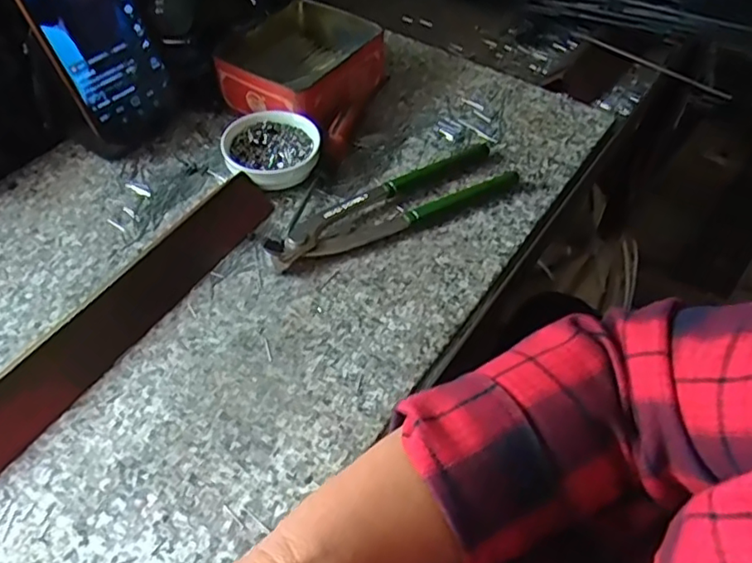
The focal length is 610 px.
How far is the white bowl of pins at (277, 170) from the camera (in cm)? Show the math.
Opposite edges: (220, 150), (319, 150)
True size across the line of sight ≈ 7.5 cm
Size in pixels = 319 - 220 = 99 px
Distance from the camera = focal length × true size / size in pixels = 610 × 7.5 / 99 = 46.2 cm
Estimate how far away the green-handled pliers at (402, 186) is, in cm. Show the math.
Opposite edges: (276, 272), (514, 171)
True size across the line of sight ≈ 18.5 cm
Size in pixels = √((514 - 276)² + (272 - 171)²) = 259 px
Distance from the camera = focal length × true size / size in pixels = 610 × 18.5 / 259 = 43.6 cm
